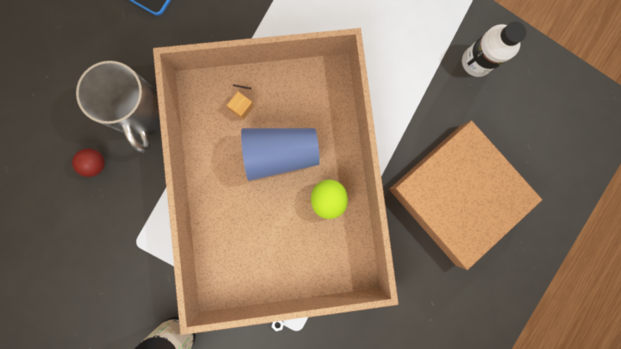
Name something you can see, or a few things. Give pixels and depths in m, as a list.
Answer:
- bottle (493,48): 0.556 m
- cup (278,150): 0.538 m
- block (240,105): 0.587 m
- box (466,195): 0.580 m

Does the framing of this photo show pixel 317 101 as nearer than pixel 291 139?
No

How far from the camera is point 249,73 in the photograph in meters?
0.619

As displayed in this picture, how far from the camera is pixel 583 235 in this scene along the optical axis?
4.615 ft

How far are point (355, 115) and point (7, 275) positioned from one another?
0.593 m

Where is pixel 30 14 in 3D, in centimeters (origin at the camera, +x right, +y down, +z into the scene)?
(-45.0, -25.8, 61.3)

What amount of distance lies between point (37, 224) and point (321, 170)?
0.448 m

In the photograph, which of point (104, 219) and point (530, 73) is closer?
point (104, 219)

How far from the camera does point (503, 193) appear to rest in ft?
1.914

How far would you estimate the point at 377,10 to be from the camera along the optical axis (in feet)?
2.100

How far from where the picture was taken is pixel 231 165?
0.607 m

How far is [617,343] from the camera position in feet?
4.536

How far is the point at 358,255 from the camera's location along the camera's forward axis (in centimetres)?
60.6

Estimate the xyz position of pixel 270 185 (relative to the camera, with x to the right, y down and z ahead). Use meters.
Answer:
(-0.063, 0.017, 0.607)

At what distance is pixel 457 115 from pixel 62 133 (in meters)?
0.636

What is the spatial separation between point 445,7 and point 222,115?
0.416 metres

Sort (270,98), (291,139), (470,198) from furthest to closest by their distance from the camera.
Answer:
(270,98)
(470,198)
(291,139)

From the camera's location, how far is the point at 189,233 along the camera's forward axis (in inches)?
23.00
